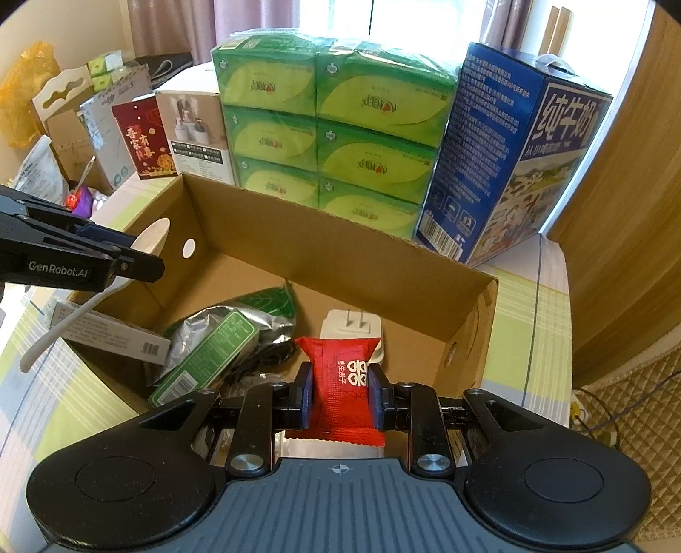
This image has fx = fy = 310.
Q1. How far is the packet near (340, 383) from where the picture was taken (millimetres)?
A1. The camera is 129 millimetres from the packet near (340, 383).

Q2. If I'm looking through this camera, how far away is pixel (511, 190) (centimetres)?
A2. Around 28.6 centimetres.

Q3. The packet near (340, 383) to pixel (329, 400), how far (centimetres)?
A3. About 0.9 centimetres.

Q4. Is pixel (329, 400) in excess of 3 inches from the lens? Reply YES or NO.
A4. YES

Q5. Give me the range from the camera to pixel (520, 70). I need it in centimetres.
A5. Somewhere near 18.5 centimetres.

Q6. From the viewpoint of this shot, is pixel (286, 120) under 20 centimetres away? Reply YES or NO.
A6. NO

